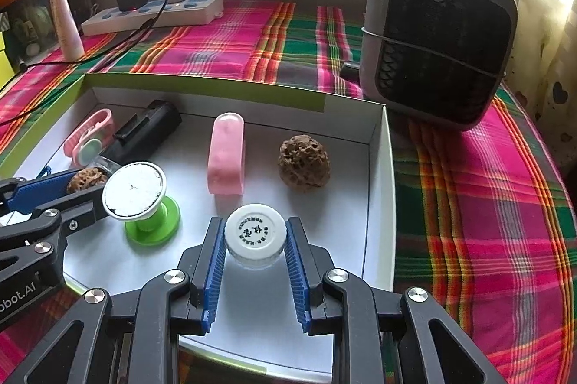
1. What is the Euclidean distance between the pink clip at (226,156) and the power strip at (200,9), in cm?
Roughly 27.6 cm.
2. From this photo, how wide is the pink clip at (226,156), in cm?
I'd say 1.8 cm.
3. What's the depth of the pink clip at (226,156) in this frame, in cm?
Looks like 13.9 cm.
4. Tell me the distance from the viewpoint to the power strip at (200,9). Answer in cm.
It's 31.9 cm away.
